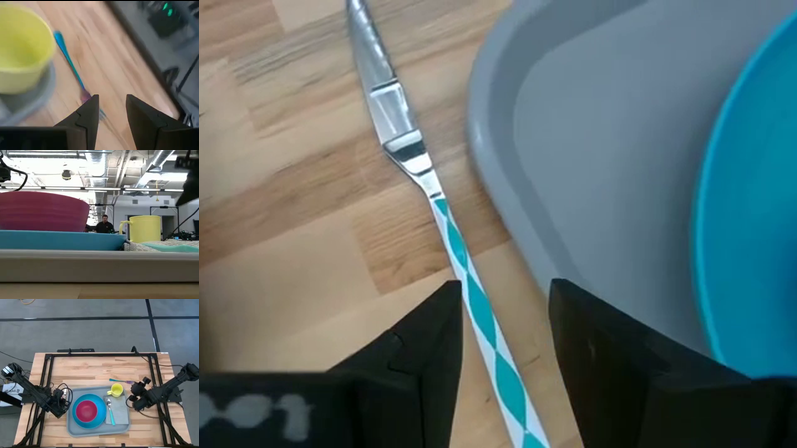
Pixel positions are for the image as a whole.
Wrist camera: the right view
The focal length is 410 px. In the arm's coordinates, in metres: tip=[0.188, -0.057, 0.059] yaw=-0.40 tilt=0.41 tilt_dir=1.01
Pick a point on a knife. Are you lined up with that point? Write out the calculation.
Knife: at (405, 125)
Spot straight below the gripper: (485, 278)
Error right in the picture ≈ -0.038 m
Error up in the picture ≈ 0.071 m
Picture right, in the arm's axes = (cos(yaw), sin(yaw)) = (cos(-0.40), sin(-0.40)) = (0.921, -0.389)
Picture up, in the arm's axes = (-sin(yaw), cos(yaw)) = (0.389, 0.921)
Move = error right · picture right + error up · picture up = -0.038 · (0.921, -0.389) + 0.071 · (0.389, 0.921) = (-0.007, 0.080) m
Target = tip + move = (0.188, -0.057) + (-0.007, 0.080) = (0.181, 0.023) m
Distance to move = √((-0.007)² + 0.080²) = 0.080 m
Lined up (within 0.02 m)? 0.080 ≥ 0.02, so no
